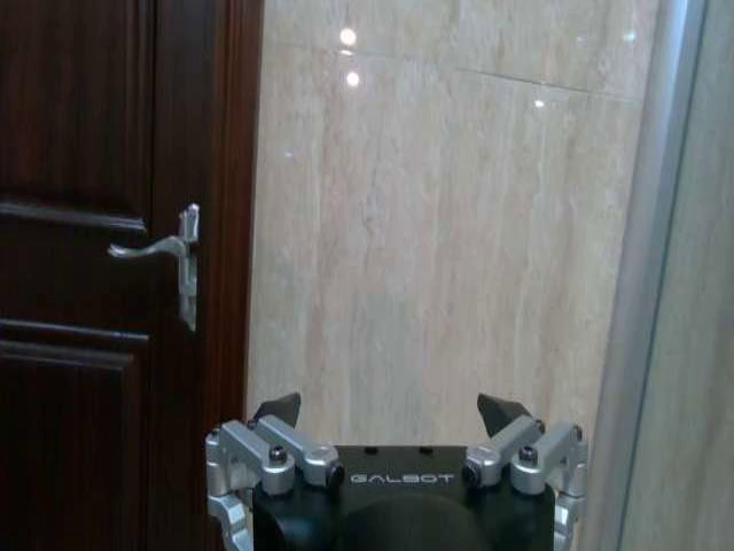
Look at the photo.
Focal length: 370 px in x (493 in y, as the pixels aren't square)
the surface at (107, 356) camera range = 599 millimetres
viewer distance to the surface at (681, 286) = 493 millimetres
the surface at (353, 243) → the surface at (107, 356) length = 438 millimetres
measured distance the surface at (681, 286) to the surface at (161, 375) = 777 millimetres
farther target (the surface at (161, 375), the surface at (485, 210)) = the surface at (161, 375)
estimated depth of the surface at (404, 45) = 470 millimetres
the surface at (353, 243) z distance from camera = 494 millimetres
